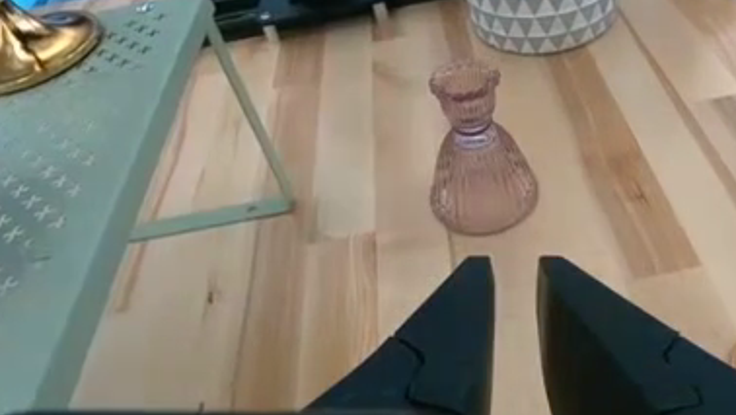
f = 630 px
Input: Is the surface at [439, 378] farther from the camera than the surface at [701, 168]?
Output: no
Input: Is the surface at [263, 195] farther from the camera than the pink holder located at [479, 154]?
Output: yes
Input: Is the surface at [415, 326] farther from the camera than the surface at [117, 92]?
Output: no
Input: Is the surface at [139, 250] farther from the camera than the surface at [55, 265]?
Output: yes
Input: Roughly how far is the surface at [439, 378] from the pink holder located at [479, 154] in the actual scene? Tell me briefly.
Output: Close to 31.2 cm.
